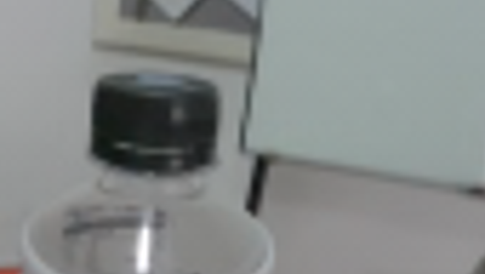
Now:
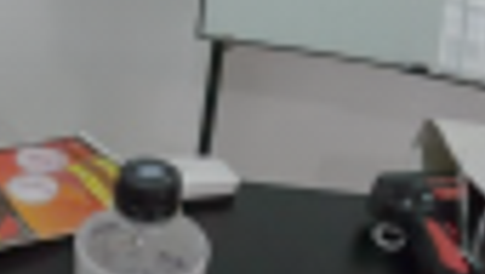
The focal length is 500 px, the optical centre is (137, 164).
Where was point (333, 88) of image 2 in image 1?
[382, 202]
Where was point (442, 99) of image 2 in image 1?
out of view
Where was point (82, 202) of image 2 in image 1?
out of view
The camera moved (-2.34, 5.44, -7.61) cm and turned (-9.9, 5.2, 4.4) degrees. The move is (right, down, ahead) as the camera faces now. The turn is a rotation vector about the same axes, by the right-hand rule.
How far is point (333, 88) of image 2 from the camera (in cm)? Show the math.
Same point in image 1: (382, 202)
Lens distortion: too large to triangulate
Depth by eye: about 128.7 cm
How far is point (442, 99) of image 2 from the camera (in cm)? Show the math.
Same point in image 1: out of view, so can't triangulate
Depth by eye: about 125.7 cm
